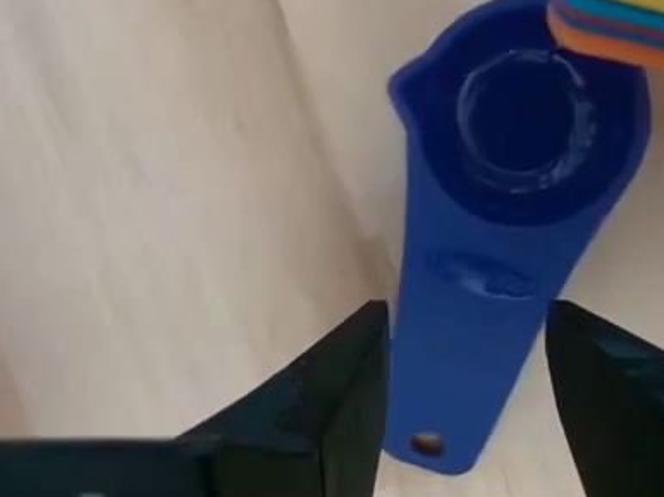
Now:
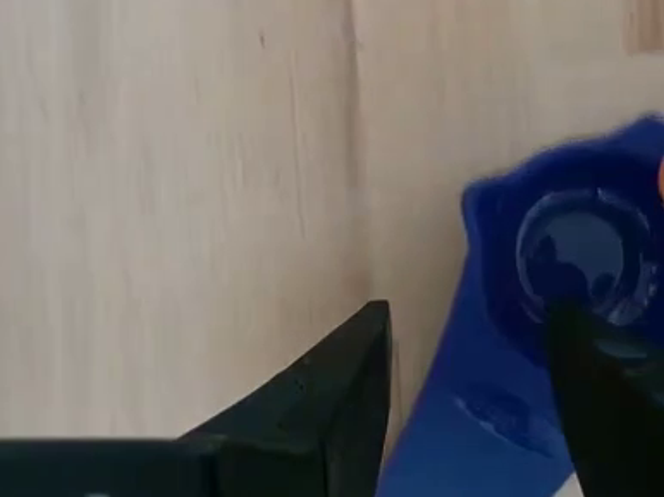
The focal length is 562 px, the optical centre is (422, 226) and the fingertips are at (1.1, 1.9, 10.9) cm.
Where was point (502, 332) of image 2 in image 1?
[461, 205]
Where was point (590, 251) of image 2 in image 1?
[526, 109]
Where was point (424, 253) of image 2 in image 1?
[381, 151]
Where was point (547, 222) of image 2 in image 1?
[480, 92]
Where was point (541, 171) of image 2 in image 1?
[452, 44]
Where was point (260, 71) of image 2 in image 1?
[193, 28]
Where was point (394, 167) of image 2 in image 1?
[336, 80]
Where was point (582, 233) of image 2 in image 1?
[513, 93]
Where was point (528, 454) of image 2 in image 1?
[508, 301]
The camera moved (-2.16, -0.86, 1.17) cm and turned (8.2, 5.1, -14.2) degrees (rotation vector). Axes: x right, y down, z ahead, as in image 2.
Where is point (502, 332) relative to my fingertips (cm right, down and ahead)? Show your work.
Match in image 1: (461, 205)
Lens distortion: small
With the camera's turn undone = (461, 205) rotated by (-8.2, -5.1, 14.2) degrees = (405, 289)
Disparity in x = 405 - 502 = -97 px
Pixels from centre = 405 - 422 = -17 px
Depth = (focal length * move right - pixels from centre * move ahead) / disparity = (562 * (-2.16) - (-17) * 1.17) / (-97) = (-1213.92 - (-19.89)) / (-97) = -1194.03 / (-97) = 12.3 cm
Right of the camera = (x - centre x) * depth / focal length = (502 - 422) * 12.3 / 562 = 1.8 cm
Down from the camera = (y - centre y) * depth / focal length = (332 - 226) * 12.3 / 562 = 2.3 cm
Offset = (right, down, depth) - fingertips = (1.8, 2.3, 12.3) - (1.1, 1.9, 10.9) = (0.7, 0.4, 1.4) cm
Is that point where the fingertips would close? maybe
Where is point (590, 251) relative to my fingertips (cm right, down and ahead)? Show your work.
Match in image 1: (526, 109)
Lens distortion: small
With the camera's turn undone = (526, 109) rotated by (-8.2, -5.1, 14.2) degrees = (489, 213)
Disparity in x = 489 - 590 = -101 px
Pixels from centre = 489 - 422 = 67 px
Depth = (focal length * move right - pixels from centre * move ahead) / disparity = (562 * (-2.16) - 67 * 1.17) / (-101) = (-1213.92 - 78.39) / (-101) = -1292.31 / (-101) = 12.8 cm
Right of the camera = (x - centre x) * depth / focal length = (590 - 422) * 12.8 / 562 = 3.8 cm
Down from the camera = (y - centre y) * depth / focal length = (251 - 226) * 12.8 / 562 = 0.6 cm
Offset = (right, down, depth) - fingertips = (3.8, 0.6, 12.8) - (1.1, 1.9, 10.9) = (2.7, -1.3, 1.9) cm
Is that point where the fingertips would close? no
